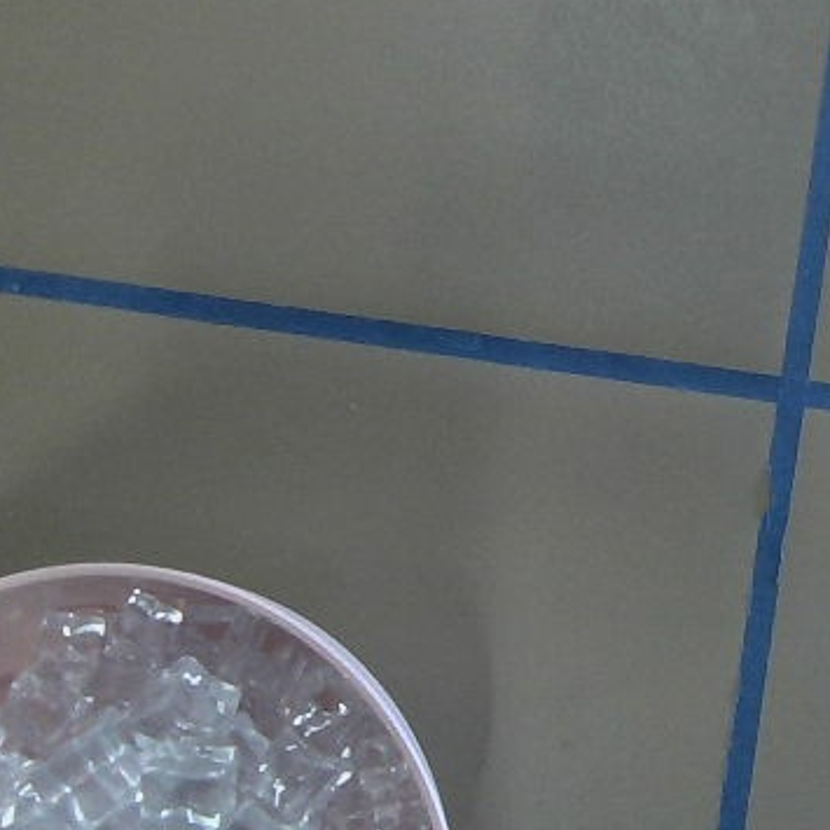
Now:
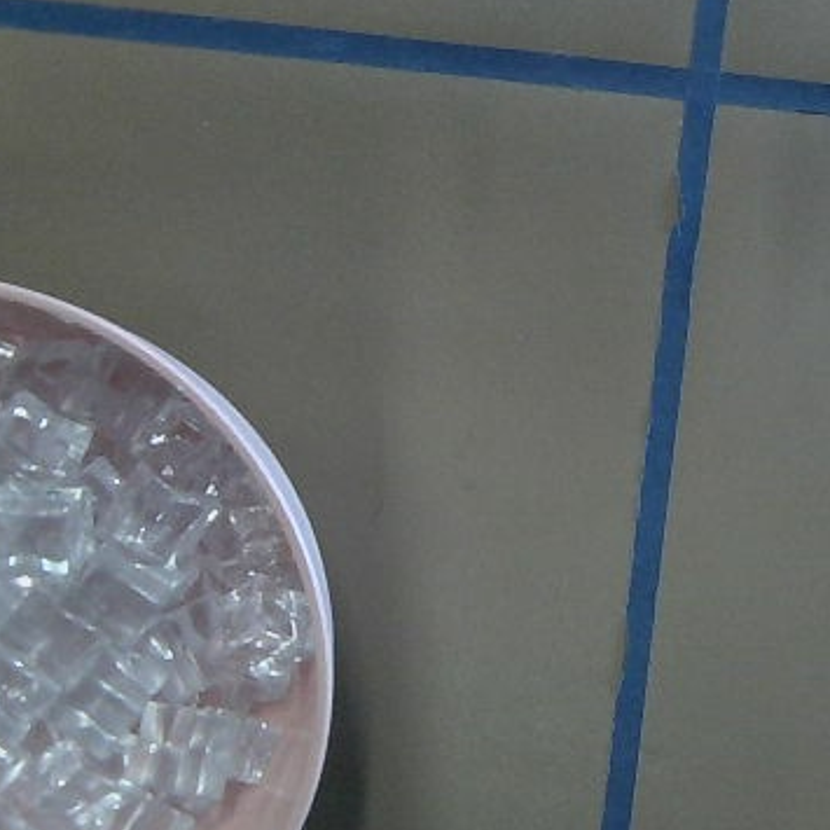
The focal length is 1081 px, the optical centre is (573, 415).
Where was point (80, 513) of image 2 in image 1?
[231, 772]
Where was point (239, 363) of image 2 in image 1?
[365, 620]
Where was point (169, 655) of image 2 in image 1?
out of view
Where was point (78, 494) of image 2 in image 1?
[231, 755]
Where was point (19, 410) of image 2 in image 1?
[186, 675]
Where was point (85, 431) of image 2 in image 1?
[233, 690]
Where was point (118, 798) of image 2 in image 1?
out of view
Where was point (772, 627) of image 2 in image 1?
out of view
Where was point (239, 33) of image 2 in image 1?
[388, 331]
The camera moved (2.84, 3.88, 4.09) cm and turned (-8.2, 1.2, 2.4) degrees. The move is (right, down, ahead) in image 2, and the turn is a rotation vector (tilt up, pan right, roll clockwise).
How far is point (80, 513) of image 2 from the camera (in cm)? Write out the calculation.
Match in image 1: (231, 772)
Lens distortion: small
Without the rotation = (231, 772) rotated by (8.2, -1.2, -2.4) degrees = (231, 623)
Parallax in x = 231 - 80 = 151 px
Pixels from centre = 231 - 573 = -342 px
Depth = (focal length * move right - pixels from centre * move ahead) / parallax = (1081 * 2.84 - (-342) * 4.09) / 151 = (3070.04 - (-1398.78)) / 151 = 4468.82 / 151 = 29.6 cm
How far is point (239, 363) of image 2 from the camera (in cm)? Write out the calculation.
Match in image 1: (365, 620)
Lens distortion: small
Without the rotation = (365, 620) rotated by (8.2, -1.2, -2.4) degrees = (351, 472)
Parallax in x = 351 - 239 = 112 px
Pixels from centre = 351 - 573 = -222 px
Depth = (focal length * move right - pixels from centre * move ahead) / parallax = (1081 * 2.84 - (-222) * 4.09) / 112 = (3070.04 - (-907.98)) / 112 = 3978.02 / 112 = 35.5 cm
